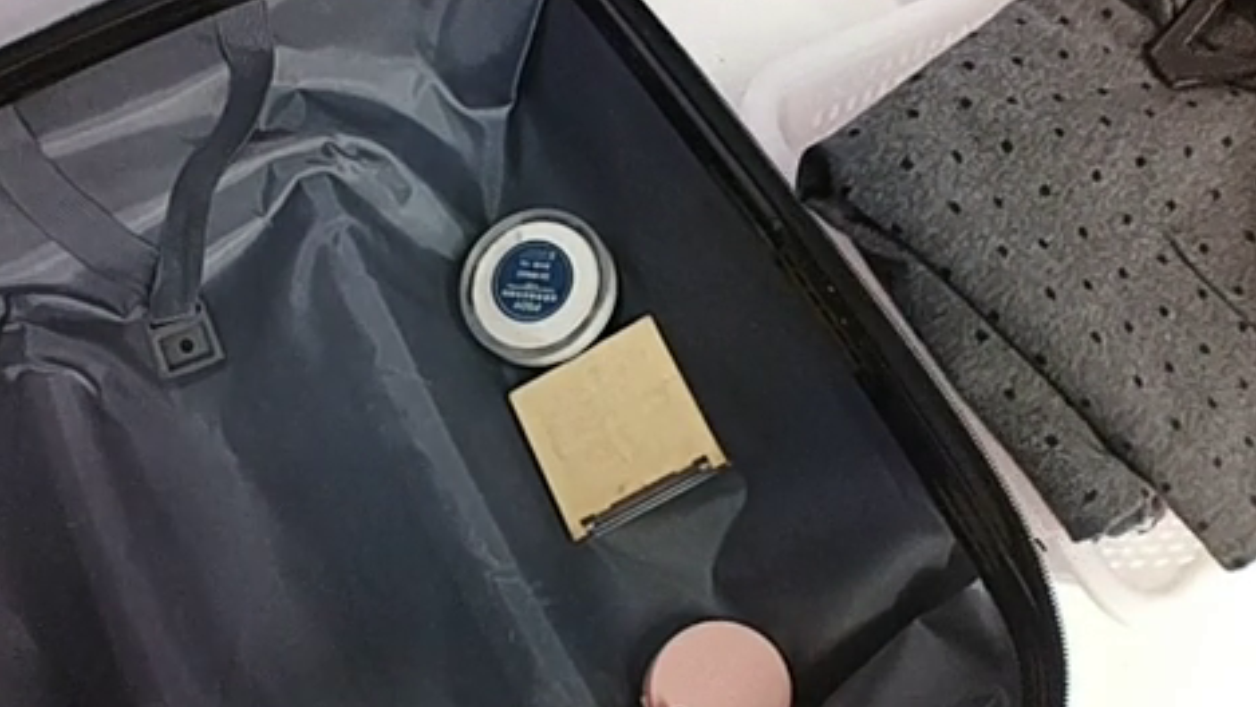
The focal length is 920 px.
How wide is the tan square box from the gripper's point of view?
67 millimetres
Distance, the pink round compact @ (716,689) to the round tin @ (539,285)?
172 millimetres
Tell me the distance from the viewpoint to the grey dotted garment.
287 millimetres
If you measured straight from the tan square box @ (625,427) to the grey dotted garment @ (1171,266) with a ruler, what would you get?
217 millimetres
